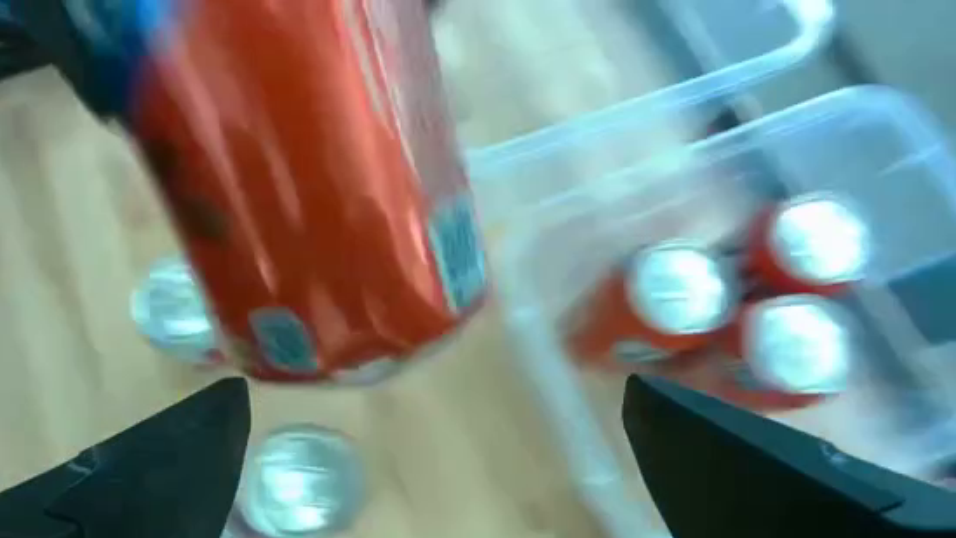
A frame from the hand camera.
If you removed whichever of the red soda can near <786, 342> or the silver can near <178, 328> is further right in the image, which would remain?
the silver can
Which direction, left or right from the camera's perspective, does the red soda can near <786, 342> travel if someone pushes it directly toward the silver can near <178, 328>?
left
